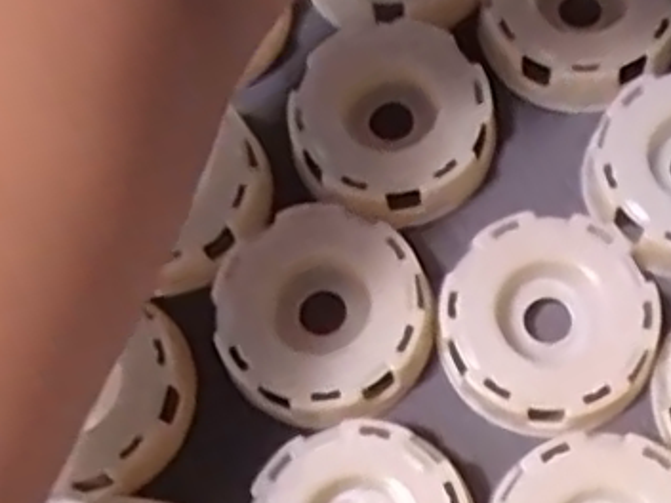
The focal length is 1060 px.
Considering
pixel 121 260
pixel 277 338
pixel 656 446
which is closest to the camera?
pixel 121 260

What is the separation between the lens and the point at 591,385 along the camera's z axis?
30.2cm

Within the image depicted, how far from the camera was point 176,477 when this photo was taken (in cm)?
32.9

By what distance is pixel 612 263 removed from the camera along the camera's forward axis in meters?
0.315

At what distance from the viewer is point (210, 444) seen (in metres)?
0.331

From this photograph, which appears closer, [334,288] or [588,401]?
[588,401]

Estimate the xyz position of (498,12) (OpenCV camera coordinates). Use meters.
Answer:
(0.054, -0.079, 0.351)

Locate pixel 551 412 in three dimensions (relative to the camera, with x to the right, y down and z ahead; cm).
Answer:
(6.3, 4.7, 30.4)

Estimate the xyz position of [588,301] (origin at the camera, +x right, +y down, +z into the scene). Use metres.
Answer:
(0.076, 0.015, 0.315)

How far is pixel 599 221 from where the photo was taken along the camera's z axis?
12.76 inches

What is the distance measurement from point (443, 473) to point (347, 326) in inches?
2.20

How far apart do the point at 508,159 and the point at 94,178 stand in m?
0.166

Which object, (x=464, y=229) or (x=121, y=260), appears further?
(x=464, y=229)

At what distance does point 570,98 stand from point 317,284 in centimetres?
10.5

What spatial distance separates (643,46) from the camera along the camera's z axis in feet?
1.110

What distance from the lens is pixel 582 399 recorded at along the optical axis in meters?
0.302

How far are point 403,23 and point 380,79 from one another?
0.020m

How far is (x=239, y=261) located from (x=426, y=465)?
0.085 meters

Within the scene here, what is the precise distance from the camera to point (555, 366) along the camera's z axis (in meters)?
0.308

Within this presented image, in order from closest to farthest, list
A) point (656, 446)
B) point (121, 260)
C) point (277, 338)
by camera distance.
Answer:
point (121, 260), point (656, 446), point (277, 338)

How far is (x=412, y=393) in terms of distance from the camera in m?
0.328

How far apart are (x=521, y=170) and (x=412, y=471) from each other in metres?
0.111

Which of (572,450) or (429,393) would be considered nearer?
(572,450)
